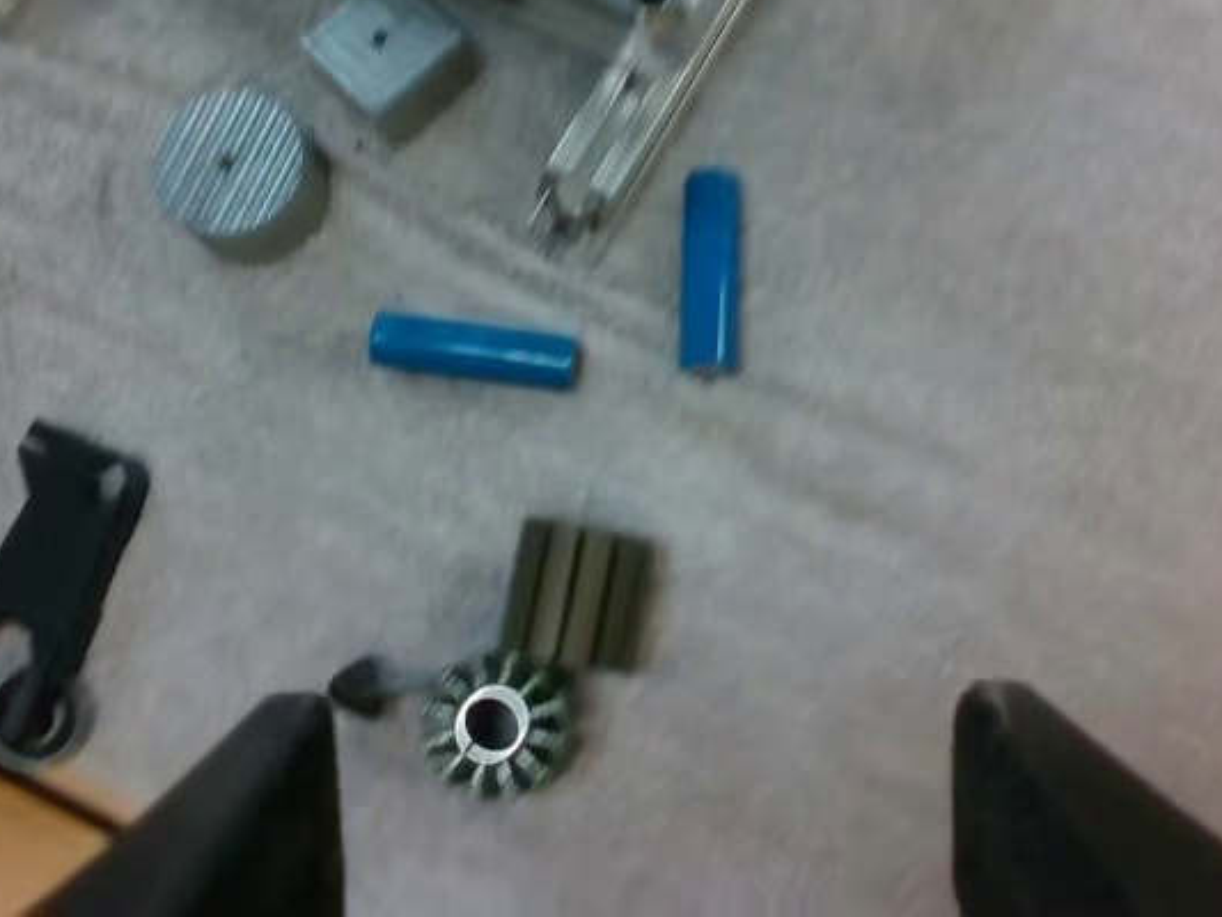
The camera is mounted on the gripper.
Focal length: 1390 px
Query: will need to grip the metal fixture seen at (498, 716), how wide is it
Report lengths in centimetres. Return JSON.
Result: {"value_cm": 4}
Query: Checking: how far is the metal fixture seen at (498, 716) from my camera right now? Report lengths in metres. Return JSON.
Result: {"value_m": 0.38}
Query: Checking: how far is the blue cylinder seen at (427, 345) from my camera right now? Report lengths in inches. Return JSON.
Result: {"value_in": 17}
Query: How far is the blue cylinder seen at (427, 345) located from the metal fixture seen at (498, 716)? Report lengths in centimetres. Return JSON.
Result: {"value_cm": 12}
